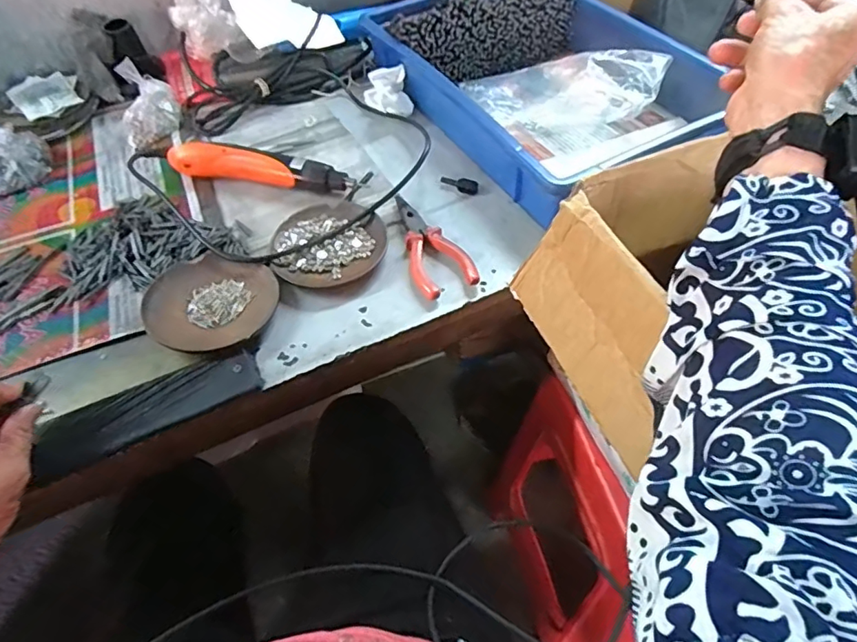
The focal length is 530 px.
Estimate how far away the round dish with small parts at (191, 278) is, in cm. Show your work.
Opposite edges: (141, 303), (278, 303)
Real size parallel to the image plane ~ 12.5 cm
Size in pixels = 278 - 141 = 137 px
Depth = focal length * real size / size in pixels = 530 * 12.5 / 137 = 48.4 cm
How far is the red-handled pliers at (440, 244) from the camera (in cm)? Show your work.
Opposite edges: (398, 195), (434, 300)
Real size parallel to the image plane ~ 11.0 cm
Size in pixels = sqrt((434 - 398)**2 + (300 - 195)**2) = 111 px
Depth = focal length * real size / size in pixels = 530 * 11.0 / 111 = 52.5 cm
